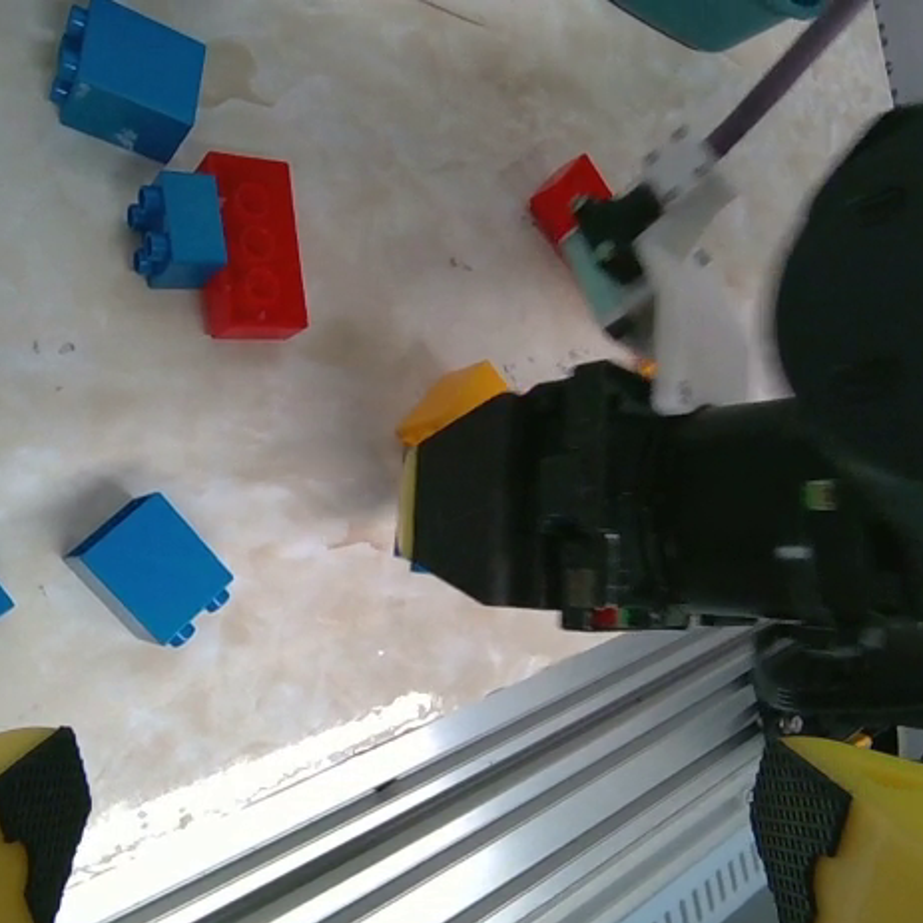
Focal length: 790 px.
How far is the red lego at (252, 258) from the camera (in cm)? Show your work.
Actual size ≈ 6.5 cm
Endpoints: (248, 158), (256, 338)
Size in pixels = √((256 − 248)² + (338 − 158)²) = 180 px
Depth = focal length × actual size / size in pixels = 790 × 6.5 / 180 = 28.5 cm
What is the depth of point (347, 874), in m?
0.31
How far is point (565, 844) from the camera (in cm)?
37.2
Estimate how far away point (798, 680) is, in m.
0.39
